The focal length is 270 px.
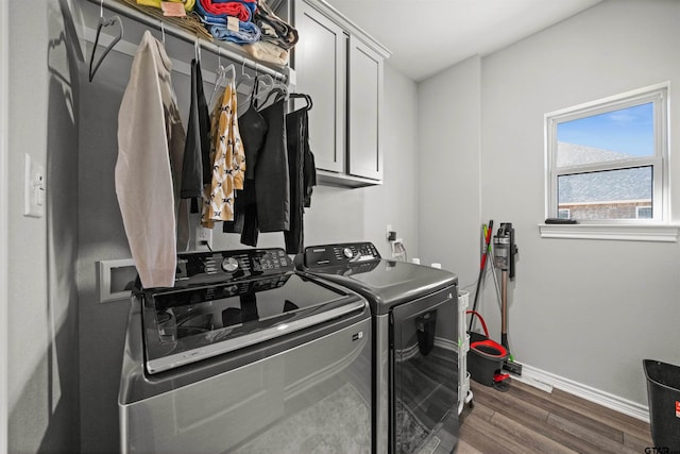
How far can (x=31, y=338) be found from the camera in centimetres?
59

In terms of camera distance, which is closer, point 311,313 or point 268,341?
point 268,341

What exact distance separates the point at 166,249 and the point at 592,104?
2955 mm

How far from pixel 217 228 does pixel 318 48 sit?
46.5 inches

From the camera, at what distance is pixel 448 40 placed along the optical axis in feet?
7.86

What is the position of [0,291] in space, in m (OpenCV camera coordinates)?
(-0.55, 0.11, 0.44)

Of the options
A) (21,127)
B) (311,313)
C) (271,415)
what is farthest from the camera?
(311,313)

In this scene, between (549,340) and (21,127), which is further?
(549,340)

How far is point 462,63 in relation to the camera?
2705 mm

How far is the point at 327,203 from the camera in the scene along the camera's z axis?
201 cm

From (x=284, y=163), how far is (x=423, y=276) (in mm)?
877

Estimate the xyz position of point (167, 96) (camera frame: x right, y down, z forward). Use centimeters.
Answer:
(-61, -46, 95)

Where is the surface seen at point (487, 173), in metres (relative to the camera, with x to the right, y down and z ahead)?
(1.43, -0.51, 2.62)

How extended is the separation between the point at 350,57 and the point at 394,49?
3.52ft

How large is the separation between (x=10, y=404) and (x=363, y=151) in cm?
177

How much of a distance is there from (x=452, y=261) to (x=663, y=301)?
1.41 metres

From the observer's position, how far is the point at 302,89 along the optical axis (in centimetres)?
150

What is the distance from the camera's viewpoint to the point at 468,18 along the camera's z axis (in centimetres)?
212

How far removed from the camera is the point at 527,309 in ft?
7.75

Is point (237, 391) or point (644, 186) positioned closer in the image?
point (237, 391)

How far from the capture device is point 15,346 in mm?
509

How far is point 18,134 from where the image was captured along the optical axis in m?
0.54

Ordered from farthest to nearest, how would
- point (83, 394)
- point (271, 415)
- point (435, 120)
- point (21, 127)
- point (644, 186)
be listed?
point (435, 120) > point (644, 186) > point (83, 394) > point (271, 415) > point (21, 127)
